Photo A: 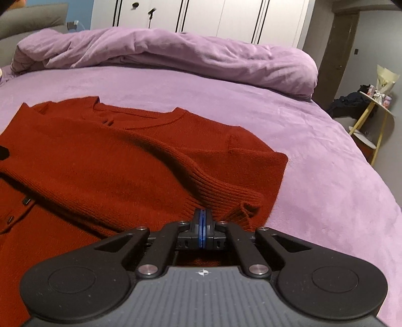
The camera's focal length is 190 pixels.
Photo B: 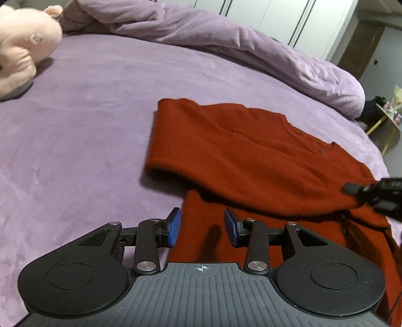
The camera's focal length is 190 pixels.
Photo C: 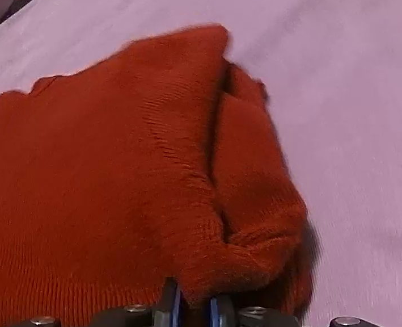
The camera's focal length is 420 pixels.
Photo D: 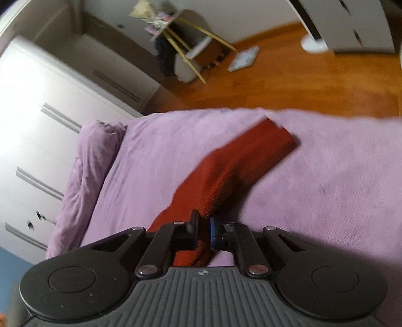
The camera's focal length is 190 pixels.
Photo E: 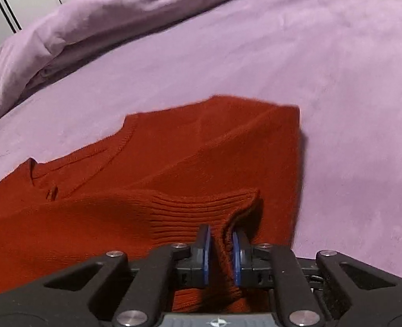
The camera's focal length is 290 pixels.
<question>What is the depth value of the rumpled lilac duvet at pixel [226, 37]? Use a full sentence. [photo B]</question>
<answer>The camera sees the rumpled lilac duvet at pixel [226, 37] at a depth of 61.0 centimeters.</answer>
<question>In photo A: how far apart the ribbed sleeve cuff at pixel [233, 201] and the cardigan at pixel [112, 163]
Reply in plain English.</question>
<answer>Straight-line distance, the ribbed sleeve cuff at pixel [233, 201] to the cardigan at pixel [112, 163]: 11.8 centimeters.</answer>
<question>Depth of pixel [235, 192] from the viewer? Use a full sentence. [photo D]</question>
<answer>Pixel [235, 192] lies at roughly 17.9 centimeters from the camera.</answer>
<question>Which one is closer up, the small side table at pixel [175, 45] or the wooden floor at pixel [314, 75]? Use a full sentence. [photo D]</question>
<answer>Of the small side table at pixel [175, 45] and the wooden floor at pixel [314, 75], the one in front from the camera's view is the wooden floor.</answer>
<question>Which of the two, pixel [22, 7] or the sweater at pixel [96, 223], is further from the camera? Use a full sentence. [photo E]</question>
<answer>Depth comparison of pixel [22, 7] and the sweater at pixel [96, 223]: the farther is pixel [22, 7].</answer>
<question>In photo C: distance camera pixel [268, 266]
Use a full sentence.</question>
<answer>The camera sees pixel [268, 266] at a depth of 12.5 centimeters.</answer>
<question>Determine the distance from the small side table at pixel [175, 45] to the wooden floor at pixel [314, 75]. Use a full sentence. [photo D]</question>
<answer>The actual distance between the small side table at pixel [175, 45] and the wooden floor at pixel [314, 75] is close to 130.0 centimeters.</answer>
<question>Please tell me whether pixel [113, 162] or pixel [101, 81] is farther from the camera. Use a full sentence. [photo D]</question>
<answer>Between pixel [113, 162] and pixel [101, 81], the greater distance from the camera belongs to pixel [101, 81].</answer>
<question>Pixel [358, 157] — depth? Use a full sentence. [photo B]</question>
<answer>The z-distance from the camera to pixel [358, 157] is 44.4 centimeters.</answer>
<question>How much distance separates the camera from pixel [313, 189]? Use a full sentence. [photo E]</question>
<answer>The photo places pixel [313, 189] at a depth of 18.0 centimeters.</answer>
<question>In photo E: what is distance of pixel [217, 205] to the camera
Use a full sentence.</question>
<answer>The scene depth at pixel [217, 205] is 15.4 centimeters.</answer>
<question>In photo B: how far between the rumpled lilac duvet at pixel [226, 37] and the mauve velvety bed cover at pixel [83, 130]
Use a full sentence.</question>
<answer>As the crow flies, the rumpled lilac duvet at pixel [226, 37] to the mauve velvety bed cover at pixel [83, 130] is 65.2 centimeters.</answer>
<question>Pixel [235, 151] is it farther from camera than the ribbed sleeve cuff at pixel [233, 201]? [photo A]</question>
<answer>yes</answer>
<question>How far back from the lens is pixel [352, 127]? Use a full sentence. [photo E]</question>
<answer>The scene depth at pixel [352, 127] is 20.1 centimeters.</answer>
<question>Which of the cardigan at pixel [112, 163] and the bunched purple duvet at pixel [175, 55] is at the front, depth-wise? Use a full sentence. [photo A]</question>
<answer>Between the bunched purple duvet at pixel [175, 55] and the cardigan at pixel [112, 163], the nearer to the camera turns out to be the cardigan.</answer>
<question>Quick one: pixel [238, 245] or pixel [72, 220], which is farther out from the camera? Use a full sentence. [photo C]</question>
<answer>Of the two, pixel [72, 220] and pixel [238, 245], the farther is pixel [72, 220].</answer>
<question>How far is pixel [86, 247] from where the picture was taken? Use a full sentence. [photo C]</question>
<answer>Looking through the camera, pixel [86, 247] is about 15.3 centimeters away.</answer>
